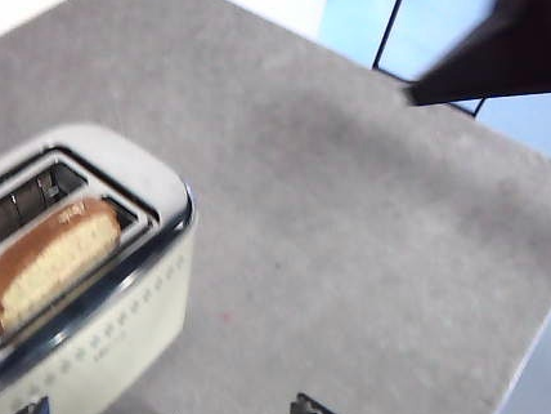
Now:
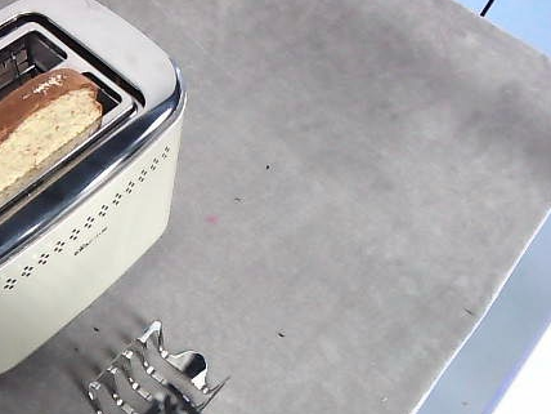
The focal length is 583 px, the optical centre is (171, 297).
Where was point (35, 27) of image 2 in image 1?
[60, 158]
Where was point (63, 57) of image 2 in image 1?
[84, 181]
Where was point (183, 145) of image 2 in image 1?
[196, 250]
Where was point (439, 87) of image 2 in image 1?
[438, 185]
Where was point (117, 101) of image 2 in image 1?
[134, 219]
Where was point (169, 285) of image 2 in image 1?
[186, 384]
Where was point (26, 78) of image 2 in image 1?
[50, 201]
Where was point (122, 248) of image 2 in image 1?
[140, 350]
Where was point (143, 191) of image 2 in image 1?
[159, 297]
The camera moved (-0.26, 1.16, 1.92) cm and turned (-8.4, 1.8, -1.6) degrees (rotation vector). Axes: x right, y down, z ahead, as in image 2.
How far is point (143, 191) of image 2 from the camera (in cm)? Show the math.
In image 1: (159, 297)
Lens distortion: small
Corrected for the turn = (159, 297) rotated by (8.4, -1.8, 1.6) degrees = (142, 210)
Disparity in y = 210 - 191 = 19 px
Pixels from centre = 210 - 297 = -87 px
Depth = (focal length × move down - pixels from centre × move ahead) / disparity = (583 × 1.16 - (-87) × 1.92) / 19 = (676.28 - (-167.04)) / 19 = 843.32 / 19 = 44.4 cm
